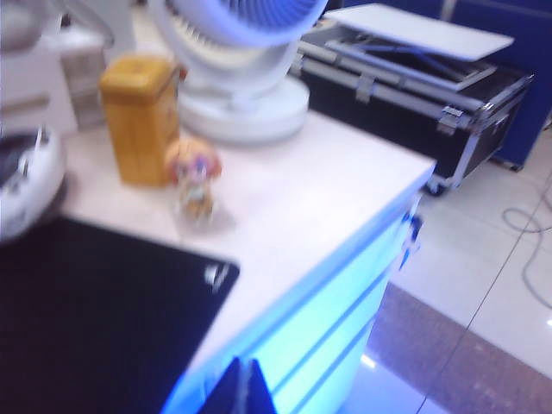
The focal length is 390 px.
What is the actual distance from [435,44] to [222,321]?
1.55 metres

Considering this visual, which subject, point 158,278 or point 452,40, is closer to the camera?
point 158,278

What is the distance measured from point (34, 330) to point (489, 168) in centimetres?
214.3

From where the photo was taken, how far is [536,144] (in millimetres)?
2275

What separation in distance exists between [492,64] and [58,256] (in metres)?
1.98

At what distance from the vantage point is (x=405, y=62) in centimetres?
165.8

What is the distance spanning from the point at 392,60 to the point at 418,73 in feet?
0.53

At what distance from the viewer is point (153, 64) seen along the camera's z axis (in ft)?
1.45

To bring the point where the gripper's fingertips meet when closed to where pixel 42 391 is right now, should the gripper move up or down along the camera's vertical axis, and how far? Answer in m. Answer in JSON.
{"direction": "down", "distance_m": 0.090}

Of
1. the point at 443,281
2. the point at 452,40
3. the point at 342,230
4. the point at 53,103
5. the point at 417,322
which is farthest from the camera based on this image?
the point at 452,40

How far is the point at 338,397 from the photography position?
0.90 metres

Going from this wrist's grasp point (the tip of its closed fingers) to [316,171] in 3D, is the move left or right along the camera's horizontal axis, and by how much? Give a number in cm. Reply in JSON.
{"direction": "right", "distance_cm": 5.4}

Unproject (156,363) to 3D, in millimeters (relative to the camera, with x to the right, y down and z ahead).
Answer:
(-96, 118, 298)

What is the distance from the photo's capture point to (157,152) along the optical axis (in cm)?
45.2

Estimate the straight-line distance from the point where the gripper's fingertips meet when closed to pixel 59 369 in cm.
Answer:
26.0

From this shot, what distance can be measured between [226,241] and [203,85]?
29.2 centimetres

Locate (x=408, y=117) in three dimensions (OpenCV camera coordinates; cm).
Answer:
(52.7, -38.1, 165.5)

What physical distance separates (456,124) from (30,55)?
1431mm

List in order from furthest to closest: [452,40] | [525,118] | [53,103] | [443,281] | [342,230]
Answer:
[525,118] > [452,40] > [443,281] > [53,103] > [342,230]

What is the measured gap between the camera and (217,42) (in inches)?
20.36

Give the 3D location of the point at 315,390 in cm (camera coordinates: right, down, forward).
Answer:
(5.5, 31.8, 68.6)

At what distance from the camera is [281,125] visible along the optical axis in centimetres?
56.5

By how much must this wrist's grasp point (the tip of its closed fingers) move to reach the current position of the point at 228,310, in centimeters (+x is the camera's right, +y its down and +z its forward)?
(-4.0, 5.2, 25.1)

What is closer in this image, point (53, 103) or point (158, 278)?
point (158, 278)

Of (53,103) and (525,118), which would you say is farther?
(525,118)

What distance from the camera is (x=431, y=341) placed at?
3.893ft

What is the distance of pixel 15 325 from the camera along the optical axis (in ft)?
1.03
